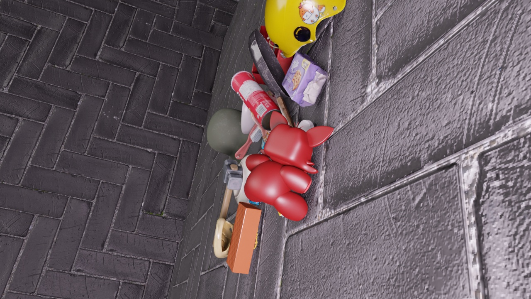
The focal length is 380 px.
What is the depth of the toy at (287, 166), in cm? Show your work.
Edges: (322, 125), (292, 220)
Physical size ≈ 20.4 cm
Size in the image = √((322 − 292)² + (220 − 125)²) = 100 px
Distance = focal length × physical size ÷ size in the image = 380 × 20.4 ÷ 100 = 77.5 cm
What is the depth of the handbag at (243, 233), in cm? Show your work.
Edges: (251, 204), (237, 273)
Physical size ≈ 19.3 cm
Size in the image = √((251 − 237)² + (273 − 204)²) = 70 px
Distance = focal length × physical size ÷ size in the image = 380 × 19.3 ÷ 70 = 104.8 cm
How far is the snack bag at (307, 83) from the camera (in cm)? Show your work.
Edges: (313, 61), (294, 101)
Physical size ≈ 10.6 cm
Size in the image = √((313 − 294)² + (101 − 61)²) = 44 px
Distance = focal length × physical size ÷ size in the image = 380 × 10.6 ÷ 44 = 91.5 cm
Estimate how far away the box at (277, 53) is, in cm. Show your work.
Edges: (263, 25), (263, 83)
Physical size ≈ 18.3 cm
Size in the image = 83 − 25 = 58 px
Distance = focal length × physical size ÷ size in the image = 380 × 18.3 ÷ 58 = 119.9 cm
